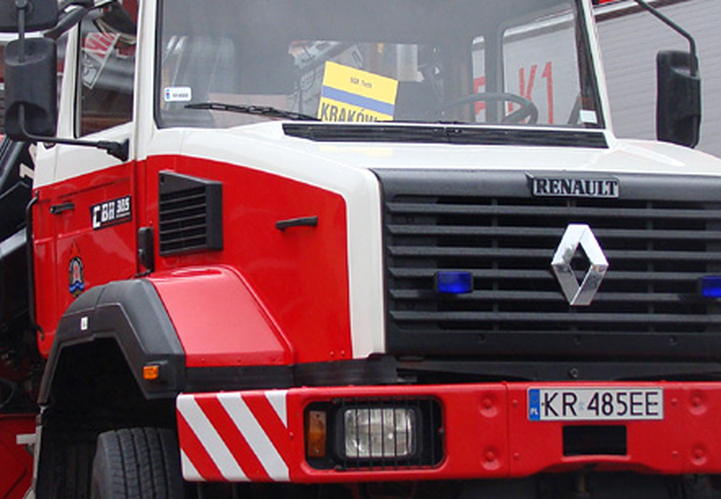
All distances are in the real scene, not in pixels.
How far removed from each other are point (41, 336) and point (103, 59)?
132cm

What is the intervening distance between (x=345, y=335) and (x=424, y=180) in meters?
0.60

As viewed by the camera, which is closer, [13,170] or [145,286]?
[145,286]

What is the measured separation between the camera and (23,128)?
7.90 meters

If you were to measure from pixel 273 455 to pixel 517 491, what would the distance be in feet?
2.97

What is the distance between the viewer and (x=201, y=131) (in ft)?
25.6

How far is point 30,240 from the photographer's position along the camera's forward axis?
29.9 feet

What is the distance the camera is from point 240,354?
23.8 feet

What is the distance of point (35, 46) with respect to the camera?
795 centimetres

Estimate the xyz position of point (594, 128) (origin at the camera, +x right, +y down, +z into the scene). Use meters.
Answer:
(0.96, -0.50, 8.39)

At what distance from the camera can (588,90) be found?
334 inches

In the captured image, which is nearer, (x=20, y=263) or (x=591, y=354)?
(x=591, y=354)

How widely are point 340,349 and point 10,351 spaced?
278 centimetres

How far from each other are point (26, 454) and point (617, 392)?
10.7ft

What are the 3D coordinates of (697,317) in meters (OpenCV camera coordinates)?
(1.22, 0.24, 7.41)

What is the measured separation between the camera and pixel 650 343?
24.0 feet

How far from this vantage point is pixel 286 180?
7.30 m

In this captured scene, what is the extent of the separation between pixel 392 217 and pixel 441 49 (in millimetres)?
1517

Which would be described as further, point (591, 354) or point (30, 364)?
point (30, 364)

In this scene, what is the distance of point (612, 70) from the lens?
11.9 meters

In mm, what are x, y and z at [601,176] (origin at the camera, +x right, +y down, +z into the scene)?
(859, -260, 7309)
